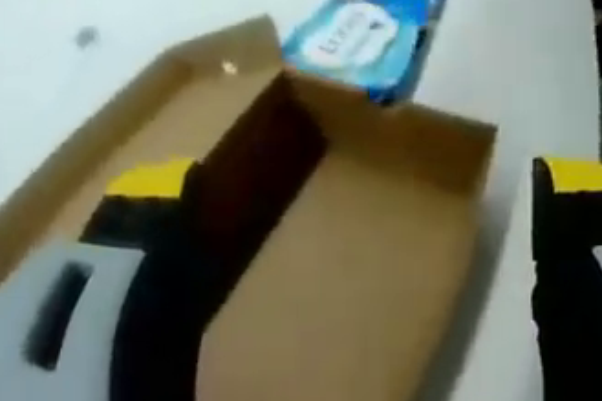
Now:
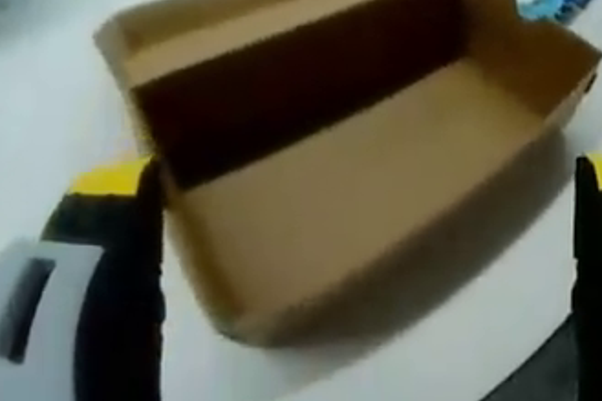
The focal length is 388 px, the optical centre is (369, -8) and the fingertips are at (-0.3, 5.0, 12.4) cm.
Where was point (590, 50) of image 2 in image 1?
[479, 123]
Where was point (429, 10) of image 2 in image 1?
[271, 130]
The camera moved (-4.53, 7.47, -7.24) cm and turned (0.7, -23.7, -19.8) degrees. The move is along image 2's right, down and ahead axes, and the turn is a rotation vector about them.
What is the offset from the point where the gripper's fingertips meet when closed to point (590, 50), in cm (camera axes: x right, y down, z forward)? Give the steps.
Same point in image 1: (479, 123)
Lens distortion: large, but it has little effect on this depth
Without the rotation = (479, 123) rotated by (-0.7, 23.7, 19.8) degrees = (615, 224)
Shift in y = 224 - 50 = 174 px
Pixels from centre = 224 - (-8) = 232 px
Depth = (focal length · move down - pixels from centre · move ahead) / shift = (388 · 7.47 - 232 · (-7.24)) / 174 = (2898.36 - (-1679.68)) / 174 = 4578.04 / 174 = 26.3 cm
Right of the camera ≈ 17.1 cm
Down from the camera ≈ 4.4 cm
From the fingertips = (right, down, depth) - fingertips = (17.1, 4.4, 26.3) - (-0.3, 5.0, 12.4) = (17.4, -0.6, 13.9) cm
Between the fingers? no
